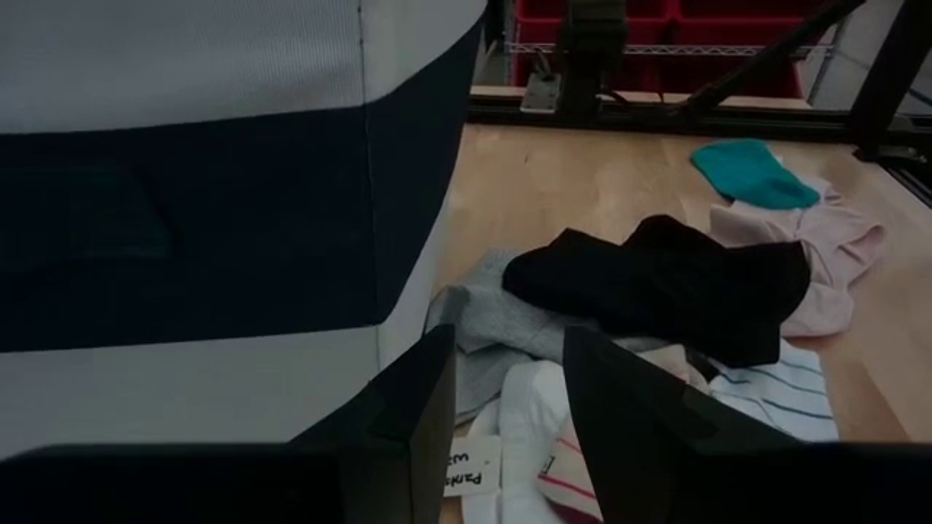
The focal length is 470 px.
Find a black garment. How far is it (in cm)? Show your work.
Location: (680, 290)
Opposite edges: (521, 254), (792, 310)
Apparent size = √((792 - 521)² + (310 - 254)²) = 277 px
Real size ≈ 18.9 cm
Distance = focal length × real size / apparent size = 470 × 18.9 / 277 = 32.1 cm
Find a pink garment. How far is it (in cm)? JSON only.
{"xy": [839, 237], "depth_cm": 42.3}
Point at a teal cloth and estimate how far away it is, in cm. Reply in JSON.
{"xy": [739, 166], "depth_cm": 53.4}
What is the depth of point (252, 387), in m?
0.151
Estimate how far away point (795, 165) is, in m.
0.554
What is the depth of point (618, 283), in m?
0.325
